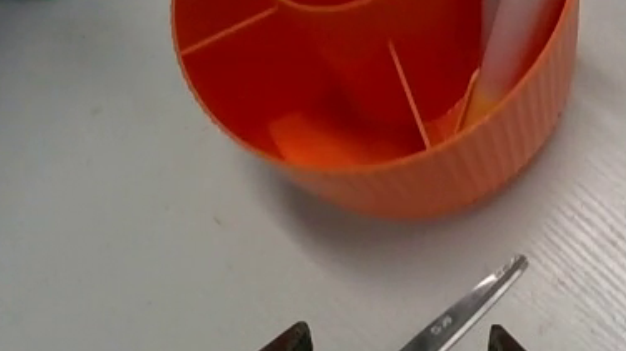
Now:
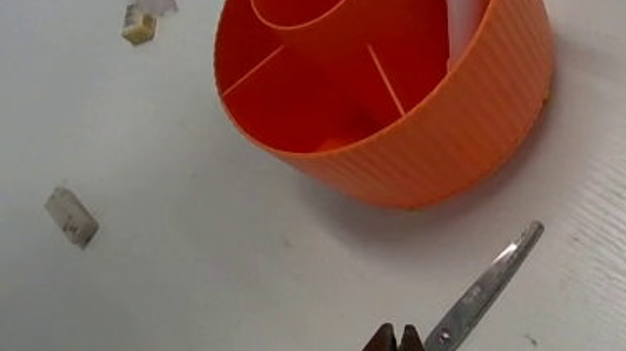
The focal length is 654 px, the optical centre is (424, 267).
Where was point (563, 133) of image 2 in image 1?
[561, 162]
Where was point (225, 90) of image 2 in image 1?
[185, 48]
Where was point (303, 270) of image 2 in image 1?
[238, 257]
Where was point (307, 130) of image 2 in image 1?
[274, 106]
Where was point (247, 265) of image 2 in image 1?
[166, 237]
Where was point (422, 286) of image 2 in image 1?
[381, 303]
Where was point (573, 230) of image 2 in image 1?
[560, 272]
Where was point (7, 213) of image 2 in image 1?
out of view
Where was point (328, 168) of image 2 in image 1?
[317, 180]
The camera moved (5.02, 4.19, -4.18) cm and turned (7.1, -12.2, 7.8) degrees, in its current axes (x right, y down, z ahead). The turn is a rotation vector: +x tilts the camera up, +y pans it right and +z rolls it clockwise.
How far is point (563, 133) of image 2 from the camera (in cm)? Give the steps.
In image 1: (561, 162)
Lens distortion: small
Corrected for the turn = (561, 162) rotated by (-7.1, 12.2, -7.8) degrees = (701, 211)
Shift in x = 701 - 563 = 138 px
Pixels from centre = 701 - 424 = 277 px
Depth = (focal length * move right - pixels from centre * move ahead) / shift = (654 * 5.02 - 277 * (-4.18)) / 138 = (3283.08 - (-1157.86)) / 138 = 4440.94 / 138 = 32.2 cm
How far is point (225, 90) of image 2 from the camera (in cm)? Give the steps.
In image 1: (185, 48)
Lens distortion: small
Corrected for the turn = (185, 48) rotated by (-7.1, 12.2, -7.8) degrees = (318, 166)
Shift in x = 318 - 225 = 93 px
Pixels from centre = 318 - 424 = -106 px
Depth = (focal length * move right - pixels from centre * move ahead) / shift = (654 * 5.02 - (-106) * (-4.18)) / 93 = (3283.08 - 443.08) / 93 = 2840 / 93 = 30.5 cm
